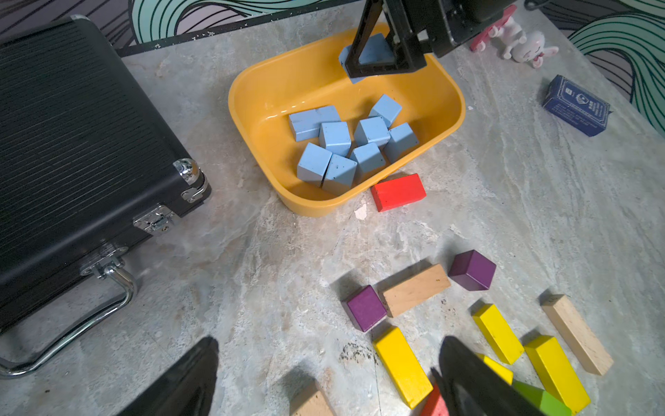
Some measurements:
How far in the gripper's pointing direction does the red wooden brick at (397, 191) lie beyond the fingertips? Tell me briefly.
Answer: Approx. 19.7 centimeters.
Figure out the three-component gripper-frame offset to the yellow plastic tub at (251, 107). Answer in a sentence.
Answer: The fingertips need to go 8.8 centimeters left, 6.7 centimeters up and 22.8 centimeters forward.
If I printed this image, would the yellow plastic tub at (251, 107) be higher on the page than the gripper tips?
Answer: Yes.
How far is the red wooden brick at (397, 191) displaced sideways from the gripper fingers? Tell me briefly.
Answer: Roughly 8.3 centimeters right for the red wooden brick at (397, 191).
